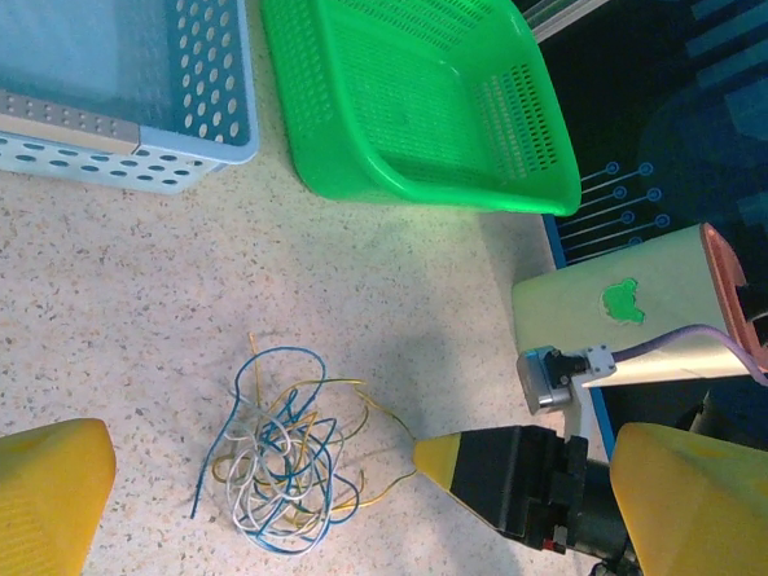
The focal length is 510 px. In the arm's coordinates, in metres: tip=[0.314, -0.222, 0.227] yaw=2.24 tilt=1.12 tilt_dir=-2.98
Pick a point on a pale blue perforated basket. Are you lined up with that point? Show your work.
Pale blue perforated basket: at (92, 67)
Spot straight below the gripper: (40, 472)
Error right in the image ≈ -0.030 m, after correcting for the viewing angle (in raw pixels, the point is right of the landing spot)
Error up in the image ≈ 0.226 m
Image right, in the arm's axes = (cos(yaw), sin(yaw)) = (cos(2.24), sin(2.24)) = (-0.620, 0.784)
Image up, in the arm's axes = (-sin(yaw), cos(yaw)) = (-0.784, -0.620)
Move = error right × image right + error up × image up = -0.030 × (-0.620, 0.784) + 0.226 × (-0.784, -0.620) = (-0.159, -0.164) m
Goal = tip + move = (0.314, -0.222) + (-0.159, -0.164) = (0.155, -0.386) m
Distance to move = √((-0.159)² + (-0.164)²) = 0.228 m
Lined up (within 0.02 m)? 0.228 ≥ 0.02, so no
